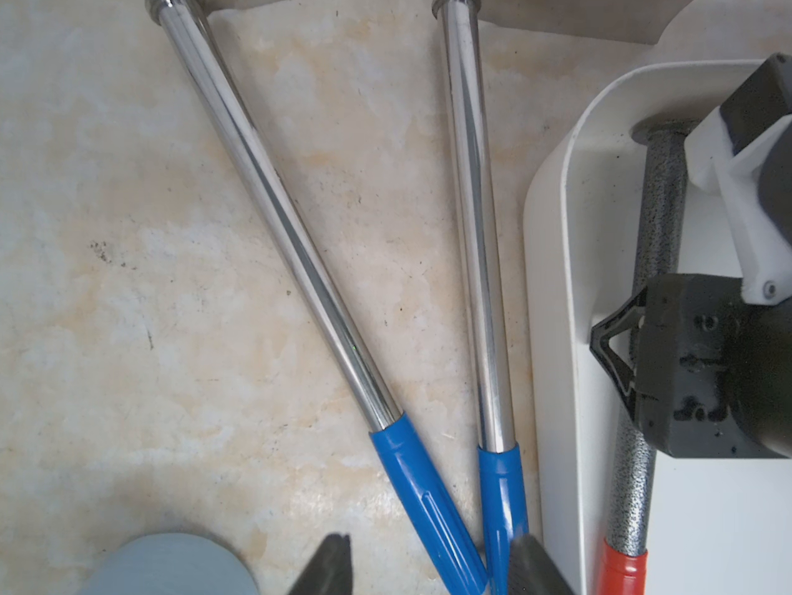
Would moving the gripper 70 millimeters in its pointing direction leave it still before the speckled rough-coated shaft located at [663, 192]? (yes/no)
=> Yes.
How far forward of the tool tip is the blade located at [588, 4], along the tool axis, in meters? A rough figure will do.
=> About 0.21 meters.
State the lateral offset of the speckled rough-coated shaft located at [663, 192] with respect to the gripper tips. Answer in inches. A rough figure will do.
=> 5 inches right.
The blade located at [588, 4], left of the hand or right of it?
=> Right.
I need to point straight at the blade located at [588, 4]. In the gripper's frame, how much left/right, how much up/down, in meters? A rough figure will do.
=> 0.10 meters right and 0.12 meters up.
